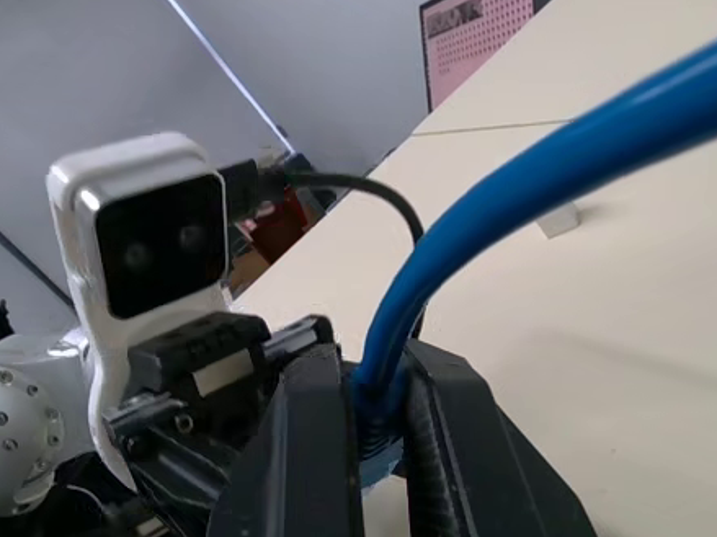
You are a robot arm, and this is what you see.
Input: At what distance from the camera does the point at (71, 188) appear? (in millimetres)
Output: Roughly 165 millimetres.
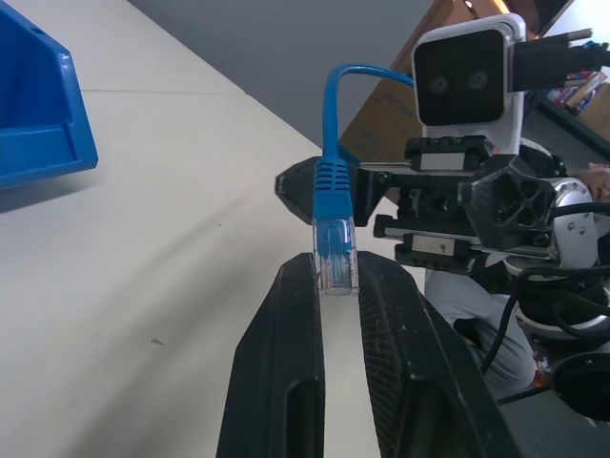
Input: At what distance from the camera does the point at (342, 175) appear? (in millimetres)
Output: Roughly 112 millimetres.
